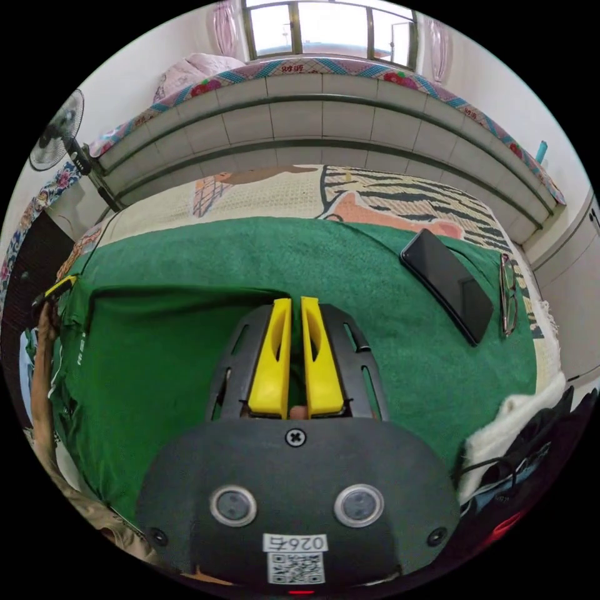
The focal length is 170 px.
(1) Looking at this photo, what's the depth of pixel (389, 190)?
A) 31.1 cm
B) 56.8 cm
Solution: A
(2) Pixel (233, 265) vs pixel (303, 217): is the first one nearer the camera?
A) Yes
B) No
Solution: A
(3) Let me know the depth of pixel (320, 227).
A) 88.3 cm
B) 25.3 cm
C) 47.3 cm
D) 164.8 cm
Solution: B
